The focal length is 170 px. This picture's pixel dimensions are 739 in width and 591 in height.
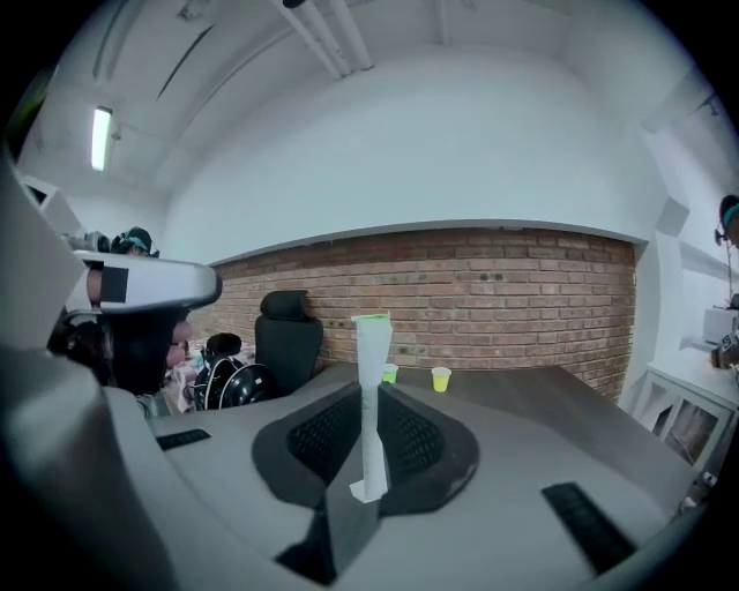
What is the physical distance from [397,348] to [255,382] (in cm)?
62.4

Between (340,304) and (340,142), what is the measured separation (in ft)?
2.86

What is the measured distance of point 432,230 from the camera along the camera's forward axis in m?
0.75

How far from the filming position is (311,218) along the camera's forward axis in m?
0.79

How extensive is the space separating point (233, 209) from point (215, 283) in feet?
4.71

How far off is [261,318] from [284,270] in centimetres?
32.1

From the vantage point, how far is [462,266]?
2.338 ft

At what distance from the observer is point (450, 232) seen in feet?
2.37

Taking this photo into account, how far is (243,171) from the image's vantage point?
995 mm

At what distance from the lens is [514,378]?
560 millimetres

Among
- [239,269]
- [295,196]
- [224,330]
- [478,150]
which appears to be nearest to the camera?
[478,150]

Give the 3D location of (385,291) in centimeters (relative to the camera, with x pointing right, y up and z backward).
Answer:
(7.5, 2.1, -82.4)

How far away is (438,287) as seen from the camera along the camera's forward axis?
0.75m

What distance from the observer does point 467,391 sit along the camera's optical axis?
539 mm

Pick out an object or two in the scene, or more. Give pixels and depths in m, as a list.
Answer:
- white paper-wrapped straw (371,394): 0.105 m
- brick wall (509,300): 0.649 m
- black office chair (284,334): 0.864 m

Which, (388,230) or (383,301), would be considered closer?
(388,230)

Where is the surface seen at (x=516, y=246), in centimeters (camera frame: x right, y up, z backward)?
(66.2, 22.3, -63.0)

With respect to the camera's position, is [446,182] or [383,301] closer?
[446,182]
